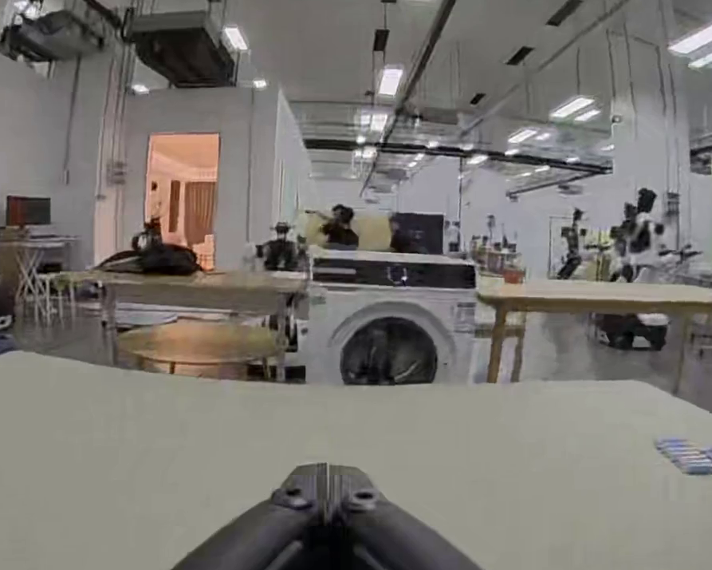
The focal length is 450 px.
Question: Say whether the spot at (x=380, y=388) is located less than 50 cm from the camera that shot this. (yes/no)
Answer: no

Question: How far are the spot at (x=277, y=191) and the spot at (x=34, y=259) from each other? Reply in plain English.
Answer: Between the spot at (x=277, y=191) and the spot at (x=34, y=259), the distance is 357 cm.

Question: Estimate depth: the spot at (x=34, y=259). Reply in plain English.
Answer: From where the picture was taken, the spot at (x=34, y=259) is about 400 cm away.

